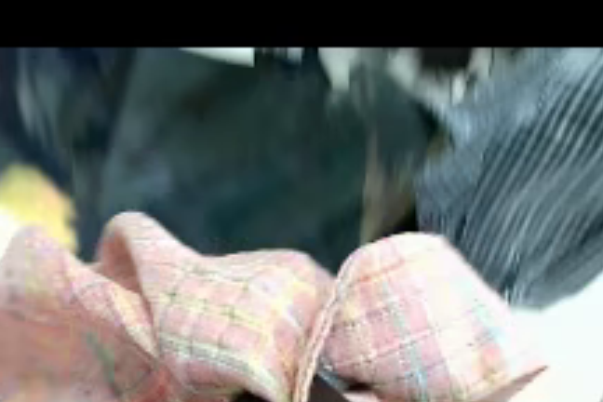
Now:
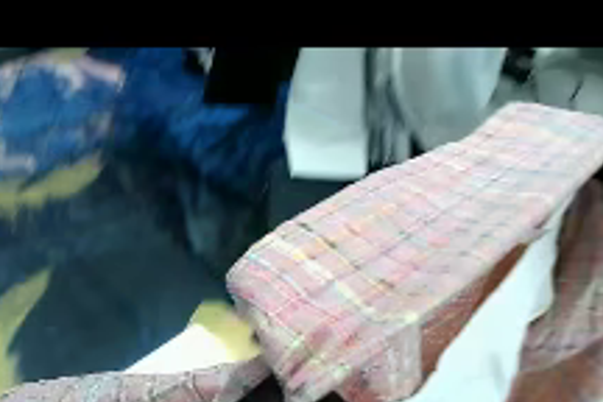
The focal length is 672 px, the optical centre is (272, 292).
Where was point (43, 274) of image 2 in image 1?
out of view
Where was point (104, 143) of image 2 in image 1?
out of view
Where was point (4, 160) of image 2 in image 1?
out of view
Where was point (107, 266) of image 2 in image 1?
out of view
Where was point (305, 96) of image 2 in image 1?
out of view
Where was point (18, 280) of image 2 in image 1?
out of view
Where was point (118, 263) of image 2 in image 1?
out of view
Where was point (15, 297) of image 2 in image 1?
out of view
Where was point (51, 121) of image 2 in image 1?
out of view
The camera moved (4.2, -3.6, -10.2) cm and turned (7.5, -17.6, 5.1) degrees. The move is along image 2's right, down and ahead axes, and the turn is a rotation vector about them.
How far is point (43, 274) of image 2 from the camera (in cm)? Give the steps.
Same point in image 1: out of view, so can't triangulate
Depth by eye ~ 74.6 cm
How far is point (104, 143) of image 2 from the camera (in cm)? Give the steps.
Same point in image 1: out of view, so can't triangulate
Depth by eye ~ 88.1 cm
